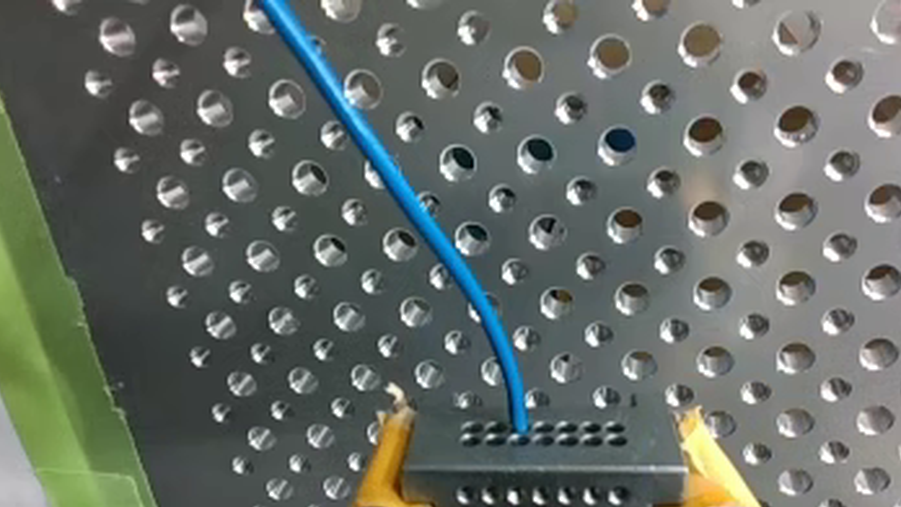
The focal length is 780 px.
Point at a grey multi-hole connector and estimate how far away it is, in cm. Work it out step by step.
Pixel: (589, 472)
Opposite edges: (405, 465), (684, 465)
Apparent size = 684 − 405 = 279 px
True size ≈ 4.0 cm
Depth = focal length × true size / apparent size = 780 × 4.0 / 279 = 11.2 cm
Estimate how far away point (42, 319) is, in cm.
24.0
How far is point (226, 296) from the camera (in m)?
0.22
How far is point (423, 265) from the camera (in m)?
0.21
